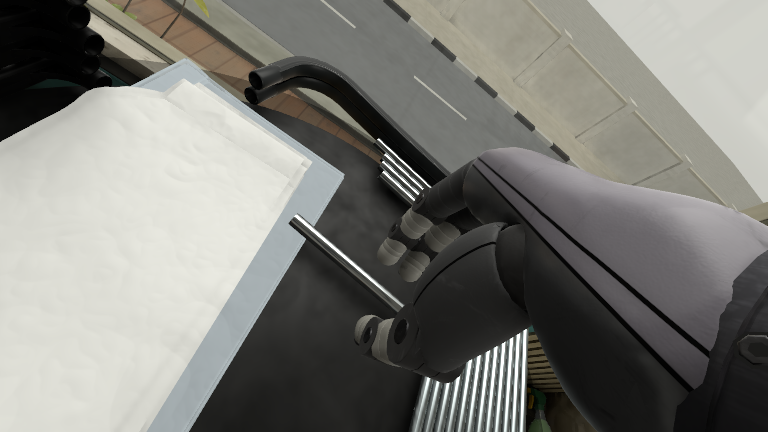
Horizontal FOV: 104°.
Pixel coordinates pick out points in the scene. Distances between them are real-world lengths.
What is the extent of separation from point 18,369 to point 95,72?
0.200 meters

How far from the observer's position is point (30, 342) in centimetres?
15.6

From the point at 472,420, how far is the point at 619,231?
0.282 meters

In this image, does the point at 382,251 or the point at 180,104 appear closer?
the point at 382,251

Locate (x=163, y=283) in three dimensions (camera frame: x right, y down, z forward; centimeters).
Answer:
(-14.5, 4.4, 19.8)

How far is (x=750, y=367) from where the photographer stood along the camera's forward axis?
1.24 inches

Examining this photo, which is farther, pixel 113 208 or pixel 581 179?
pixel 113 208

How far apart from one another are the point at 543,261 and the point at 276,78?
12.38 inches

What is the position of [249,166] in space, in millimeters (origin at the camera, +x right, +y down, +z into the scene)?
(-119, -44, 265)

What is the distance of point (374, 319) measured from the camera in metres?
0.133

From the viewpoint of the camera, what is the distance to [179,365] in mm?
185

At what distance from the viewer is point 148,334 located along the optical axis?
18.3 cm

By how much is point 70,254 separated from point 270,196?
0.422 feet

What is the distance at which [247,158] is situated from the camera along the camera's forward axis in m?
0.267

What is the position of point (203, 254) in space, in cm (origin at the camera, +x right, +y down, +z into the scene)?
(-13.1, 2.8, 21.8)

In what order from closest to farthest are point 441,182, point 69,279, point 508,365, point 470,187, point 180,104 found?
point 470,187
point 441,182
point 69,279
point 180,104
point 508,365

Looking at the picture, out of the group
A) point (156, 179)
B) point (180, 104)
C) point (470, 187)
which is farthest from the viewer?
point (180, 104)

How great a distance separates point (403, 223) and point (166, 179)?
7.32 inches

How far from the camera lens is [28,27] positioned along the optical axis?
186 millimetres

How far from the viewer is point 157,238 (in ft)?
0.679

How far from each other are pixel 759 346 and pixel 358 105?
37.3 centimetres

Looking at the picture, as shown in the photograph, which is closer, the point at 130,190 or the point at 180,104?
the point at 130,190

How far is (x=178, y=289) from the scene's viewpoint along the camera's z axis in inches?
7.90
